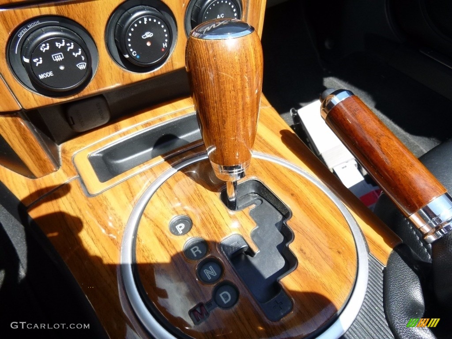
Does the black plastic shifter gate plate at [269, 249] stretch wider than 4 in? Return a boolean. false
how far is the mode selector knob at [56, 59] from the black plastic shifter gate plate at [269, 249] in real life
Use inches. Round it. 8 in
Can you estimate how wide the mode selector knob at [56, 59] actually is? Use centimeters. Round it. 5 cm
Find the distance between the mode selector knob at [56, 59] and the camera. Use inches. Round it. 11 in
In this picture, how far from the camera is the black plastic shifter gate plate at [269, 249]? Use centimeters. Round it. 32 cm
